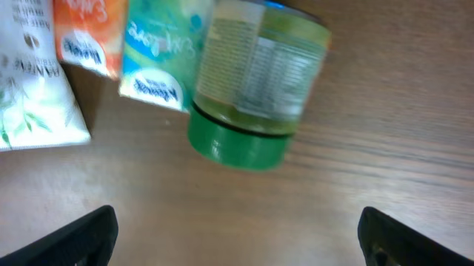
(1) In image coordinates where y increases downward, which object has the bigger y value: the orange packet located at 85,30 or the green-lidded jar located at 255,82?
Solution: the green-lidded jar
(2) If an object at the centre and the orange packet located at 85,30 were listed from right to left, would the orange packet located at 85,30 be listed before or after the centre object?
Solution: after
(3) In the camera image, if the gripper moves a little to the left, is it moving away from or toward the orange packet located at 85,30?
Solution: toward
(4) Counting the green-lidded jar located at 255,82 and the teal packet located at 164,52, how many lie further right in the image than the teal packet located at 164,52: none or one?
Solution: one
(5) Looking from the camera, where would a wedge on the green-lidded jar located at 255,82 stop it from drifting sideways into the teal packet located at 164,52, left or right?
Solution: left
